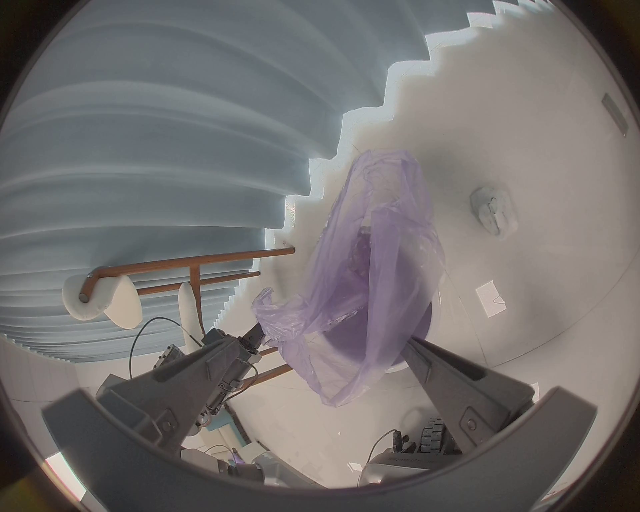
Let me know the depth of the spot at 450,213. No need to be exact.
Roughly 32 centimeters.

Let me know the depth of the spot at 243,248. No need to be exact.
Roughly 73 centimeters.

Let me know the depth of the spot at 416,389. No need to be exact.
Roughly 38 centimeters.

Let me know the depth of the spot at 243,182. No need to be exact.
Roughly 44 centimeters.

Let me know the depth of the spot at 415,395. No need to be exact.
Roughly 38 centimeters.

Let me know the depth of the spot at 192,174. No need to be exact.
Roughly 34 centimeters.

